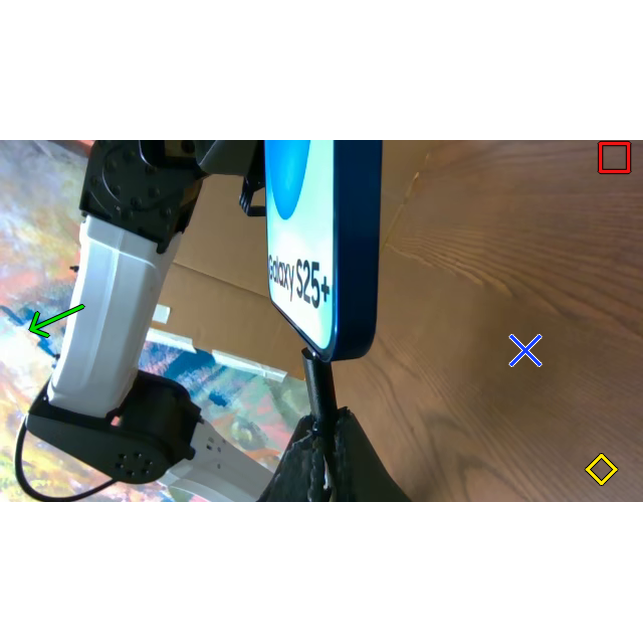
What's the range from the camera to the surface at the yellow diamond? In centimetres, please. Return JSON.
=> {"value_cm": 27.8}
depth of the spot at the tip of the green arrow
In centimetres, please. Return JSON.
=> {"value_cm": 86.9}
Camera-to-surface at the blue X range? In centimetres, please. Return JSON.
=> {"value_cm": 38.3}
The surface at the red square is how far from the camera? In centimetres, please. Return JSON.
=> {"value_cm": 36.5}
